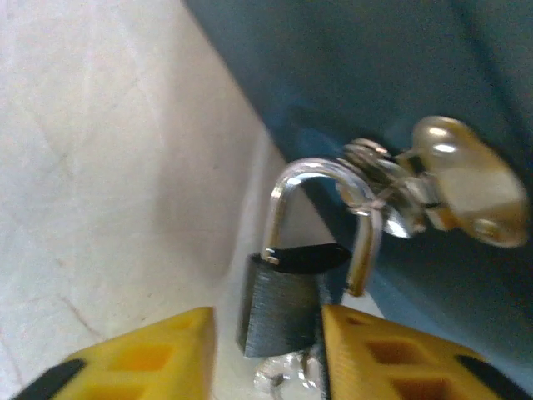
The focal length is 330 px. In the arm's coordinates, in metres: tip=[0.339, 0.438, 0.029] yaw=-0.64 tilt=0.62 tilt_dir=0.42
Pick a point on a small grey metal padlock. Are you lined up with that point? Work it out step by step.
Small grey metal padlock: at (283, 313)
Going straight down, the gripper lands at: (267, 324)
Gap right in the image ≈ 0.003 m
Gap up in the image ≈ 0.003 m
Image right, in the arm's axes = (cos(yaw), sin(yaw)) = (cos(-0.64), sin(-0.64)) = (0.802, -0.597)
Image up, in the arm's axes = (-sin(yaw), cos(yaw)) = (0.597, 0.802)
Move = gap right * image right + gap up * image up = 0.003 * (0.802, -0.597) + 0.003 * (0.597, 0.802) = (0.004, 0.001) m
Target = tip + move = (0.339, 0.438) + (0.004, 0.001) = (0.343, 0.439) m
Length of the move = sqrt(0.004^2 + 0.001^2) = 0.004 m
Lined up (within 0.02 m)? 0.004 < 0.02, so yes
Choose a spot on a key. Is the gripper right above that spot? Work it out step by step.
Key: at (287, 372)
Going straight down, the gripper lands at: (267, 324)
Gap right in the image ≈ 0.011 m
Gap up in the image ≈ -0.020 m
Image right, in the arm's axes = (cos(yaw), sin(yaw)) = (cos(-0.64), sin(-0.64)) = (0.802, -0.597)
Image up, in the arm's axes = (-sin(yaw), cos(yaw)) = (0.597, 0.802)
Move = gap right * image right + gap up * image up = 0.011 * (0.802, -0.597) + (-0.020) * (0.597, 0.802) = (-0.003, -0.023) m
Target = tip + move = (0.339, 0.438) + (-0.003, -0.023) = (0.336, 0.415) m
Length of the move = sqrt((-0.003)^2 + (-0.023)^2) = 0.023 m
Lined up (within 0.02 m)? 0.023 >= 0.02, so no
